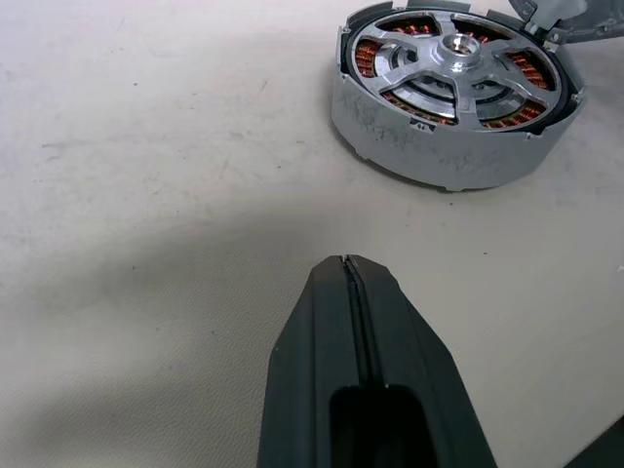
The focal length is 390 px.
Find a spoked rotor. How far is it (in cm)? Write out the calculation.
Pixel: (453, 60)
Edge pixels: (353, 40), (559, 99)
Size in pixels = sqrt((559 - 353)^2 + (99 - 40)^2) = 214 px
Actual size ≈ 8.0 cm
Depth = focal length * actual size / size in pixels = 390 * 8.0 / 214 = 14.6 cm
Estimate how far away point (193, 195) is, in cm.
13.1
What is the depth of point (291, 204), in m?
0.131
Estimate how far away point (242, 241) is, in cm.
12.1
